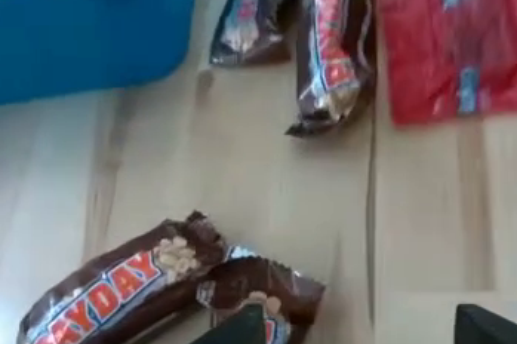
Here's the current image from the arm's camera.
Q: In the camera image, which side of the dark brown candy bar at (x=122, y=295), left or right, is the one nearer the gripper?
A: right
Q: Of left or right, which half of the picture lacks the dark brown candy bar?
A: right
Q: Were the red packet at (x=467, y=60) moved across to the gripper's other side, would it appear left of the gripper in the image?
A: yes
